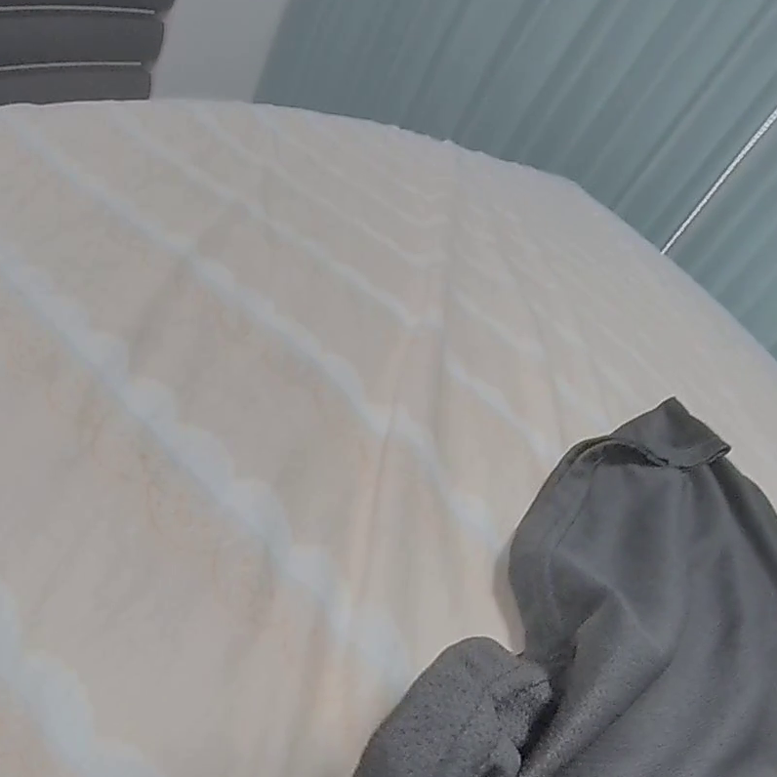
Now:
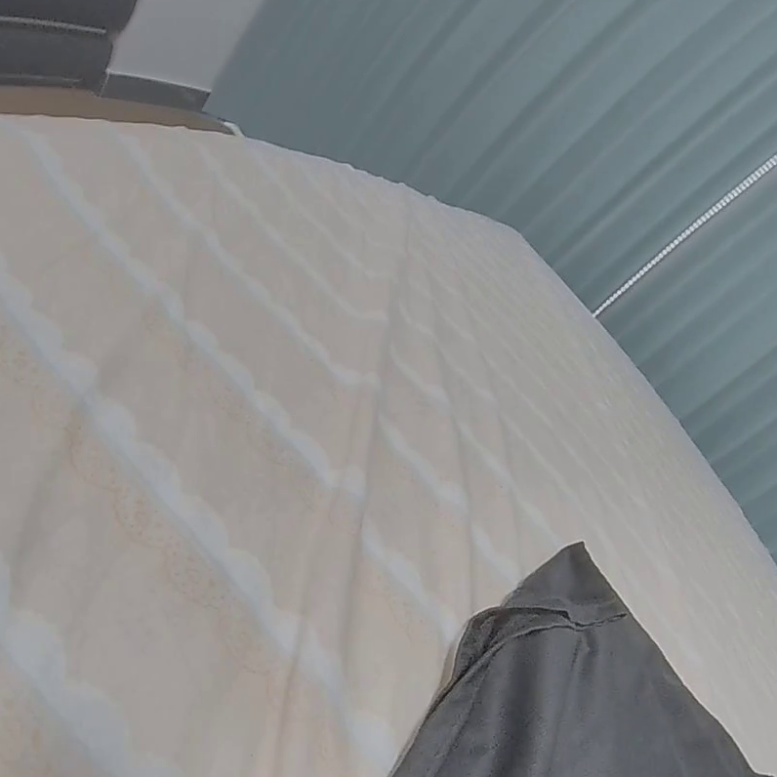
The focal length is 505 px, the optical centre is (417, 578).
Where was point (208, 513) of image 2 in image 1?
[308, 330]
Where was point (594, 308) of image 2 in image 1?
[660, 246]
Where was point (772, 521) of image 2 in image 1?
out of view
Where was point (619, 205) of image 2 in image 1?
[667, 143]
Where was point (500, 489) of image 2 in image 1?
[581, 353]
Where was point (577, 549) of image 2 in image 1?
[670, 402]
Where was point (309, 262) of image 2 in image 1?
[374, 186]
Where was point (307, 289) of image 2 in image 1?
[375, 203]
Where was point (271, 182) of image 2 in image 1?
[327, 135]
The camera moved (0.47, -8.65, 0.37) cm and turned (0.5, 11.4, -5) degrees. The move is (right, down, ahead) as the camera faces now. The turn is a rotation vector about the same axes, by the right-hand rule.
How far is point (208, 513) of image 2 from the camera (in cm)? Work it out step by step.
Same point in image 1: (308, 330)
Lens distortion: too large to triangulate
Depth ≈ 18.9 cm
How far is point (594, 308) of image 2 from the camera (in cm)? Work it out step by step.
Same point in image 1: (660, 246)
Lens distortion: too large to triangulate
Depth ≈ 134.8 cm
